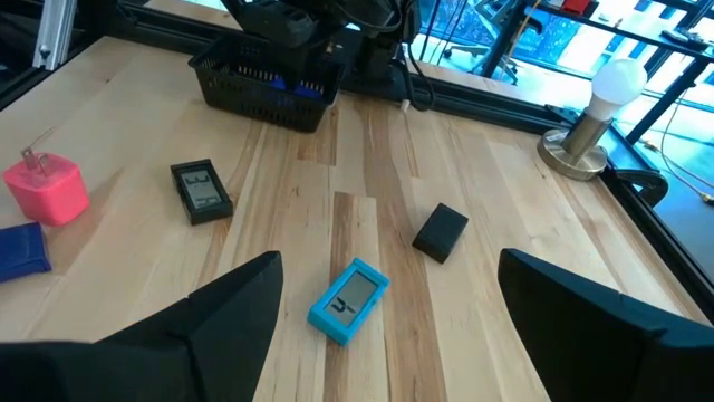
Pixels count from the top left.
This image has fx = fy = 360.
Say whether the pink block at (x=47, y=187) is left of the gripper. Yes
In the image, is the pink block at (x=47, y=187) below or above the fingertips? Above
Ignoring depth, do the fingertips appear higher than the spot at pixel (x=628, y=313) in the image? Yes
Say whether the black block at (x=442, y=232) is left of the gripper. No
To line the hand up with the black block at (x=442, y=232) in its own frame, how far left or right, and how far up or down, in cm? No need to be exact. Right 6 cm; down 10 cm
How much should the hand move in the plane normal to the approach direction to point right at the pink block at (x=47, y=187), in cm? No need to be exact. Left 23 cm; down 2 cm
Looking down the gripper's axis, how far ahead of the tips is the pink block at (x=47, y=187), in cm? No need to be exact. ~14 cm
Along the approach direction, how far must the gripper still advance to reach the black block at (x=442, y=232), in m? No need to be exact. ~0.22 m
